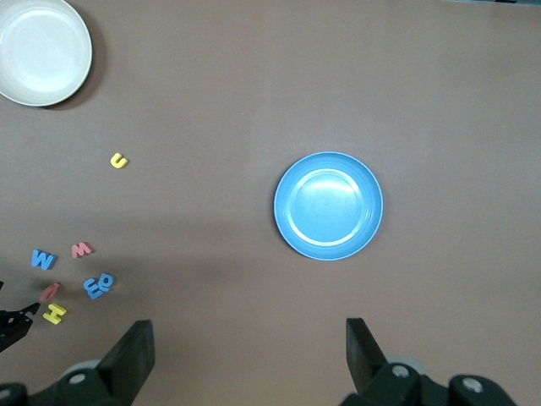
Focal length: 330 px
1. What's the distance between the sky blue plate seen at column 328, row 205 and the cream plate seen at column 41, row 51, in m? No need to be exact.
0.59
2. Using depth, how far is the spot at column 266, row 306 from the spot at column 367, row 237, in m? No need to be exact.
0.23
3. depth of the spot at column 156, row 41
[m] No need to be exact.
0.59
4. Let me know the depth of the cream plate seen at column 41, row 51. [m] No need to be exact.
0.59
